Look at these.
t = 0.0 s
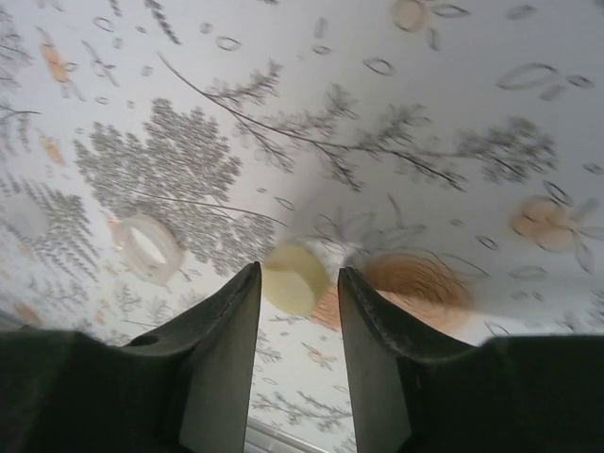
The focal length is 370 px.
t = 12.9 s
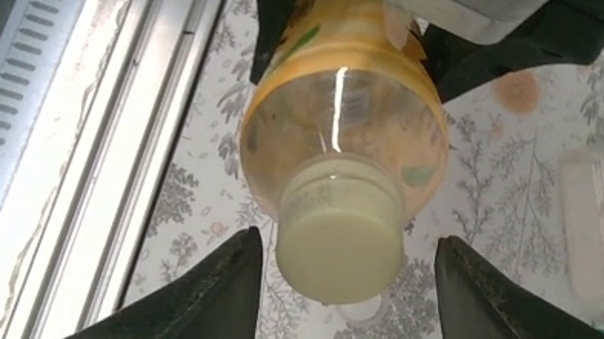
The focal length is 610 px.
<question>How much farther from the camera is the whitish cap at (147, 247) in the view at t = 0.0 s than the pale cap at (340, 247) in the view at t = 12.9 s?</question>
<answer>7.9 cm</answer>
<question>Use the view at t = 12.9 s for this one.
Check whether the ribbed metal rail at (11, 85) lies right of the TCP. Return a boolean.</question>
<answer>False</answer>
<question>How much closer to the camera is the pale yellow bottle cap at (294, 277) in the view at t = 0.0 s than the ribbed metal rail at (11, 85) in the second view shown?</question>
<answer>26.7 cm</answer>
